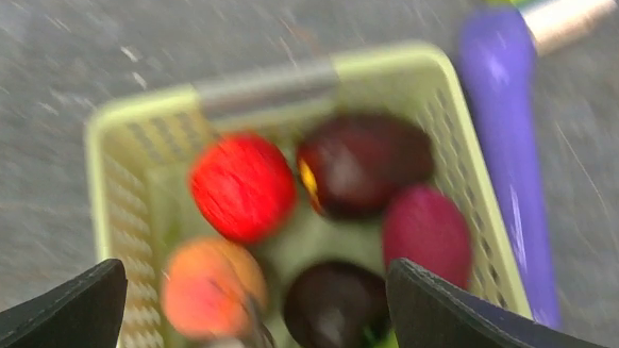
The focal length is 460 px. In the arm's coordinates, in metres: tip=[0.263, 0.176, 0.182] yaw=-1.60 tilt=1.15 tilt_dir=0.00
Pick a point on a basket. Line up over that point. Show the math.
Basket: pixel (151, 129)
Where the gripper would land: (274, 304)
Gap right in the image ≈ -0.072 m
Gap up in the image ≈ 0.099 m
Image right, in the arm's axes = (cos(yaw), sin(yaw)) = (cos(-1.60), sin(-1.60)) = (-0.029, -1.000)
Image up, in the arm's axes = (-sin(yaw), cos(yaw)) = (1.000, -0.029)
Move = gap right × image right + gap up × image up = -0.072 × (-0.029, -1.000) + 0.099 × (1.000, -0.029) = (0.101, 0.069) m
Goal = tip + move = (0.263, 0.176) + (0.101, 0.069) = (0.364, 0.245) m
Distance to move = √(0.101² + 0.069²) = 0.122 m
Lined up before moving (within 0.02 m)? 0.122 ≥ 0.02, so no
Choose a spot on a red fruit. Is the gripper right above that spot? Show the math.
Red fruit: pixel (241, 177)
Where the gripper would land: (274, 304)
Gap right in the image ≈ -0.017 m
Gap up in the image ≈ 0.070 m
Image right, in the arm's axes = (cos(yaw), sin(yaw)) = (cos(-1.60), sin(-1.60)) = (-0.029, -1.000)
Image up, in the arm's axes = (-sin(yaw), cos(yaw)) = (1.000, -0.029)
Move = gap right × image right + gap up × image up = -0.017 × (-0.029, -1.000) + 0.070 × (1.000, -0.029) = (0.070, 0.015) m
Goal = tip + move = (0.263, 0.176) + (0.070, 0.015) = (0.333, 0.191) m
Distance to move = √(0.070² + 0.015²) = 0.072 m
Lined up (within 0.02 m)? 0.072 ≥ 0.02, so no
